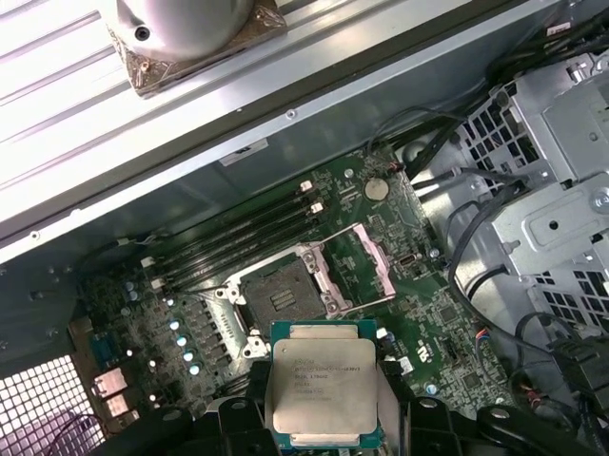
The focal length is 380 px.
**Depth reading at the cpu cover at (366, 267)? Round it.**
32 centimeters.

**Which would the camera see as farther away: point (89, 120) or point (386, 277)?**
Point (89, 120).

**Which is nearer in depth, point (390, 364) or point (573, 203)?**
Point (390, 364).

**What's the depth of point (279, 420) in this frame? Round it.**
15 centimeters.

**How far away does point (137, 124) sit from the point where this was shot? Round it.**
36 centimeters.

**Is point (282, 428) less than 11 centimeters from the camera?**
No.

